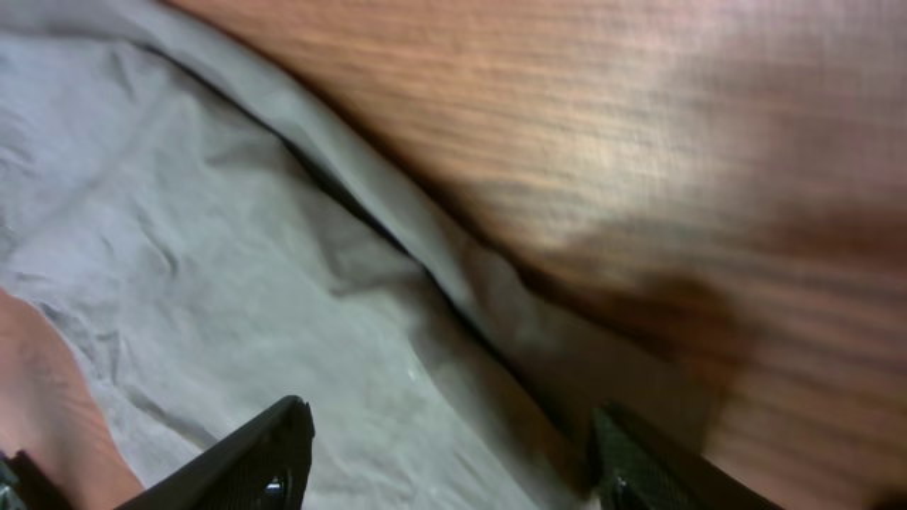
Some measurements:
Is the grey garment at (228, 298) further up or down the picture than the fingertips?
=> In the picture, the grey garment at (228, 298) appears further up.
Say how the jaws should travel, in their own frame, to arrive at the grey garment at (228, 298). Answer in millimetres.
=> The gripper should go 107 millimetres left, 40 millimetres down and 119 millimetres forward.
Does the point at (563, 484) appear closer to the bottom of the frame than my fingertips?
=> Yes.
